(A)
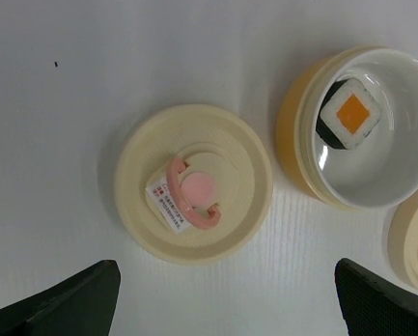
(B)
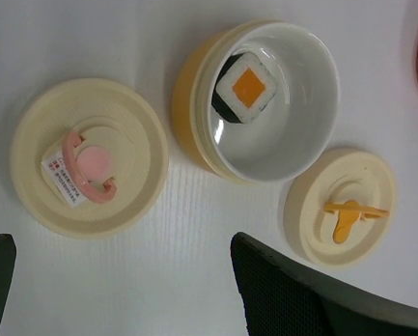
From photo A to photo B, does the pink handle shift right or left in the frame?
left
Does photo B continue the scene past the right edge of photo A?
yes
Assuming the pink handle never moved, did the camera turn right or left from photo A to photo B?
right
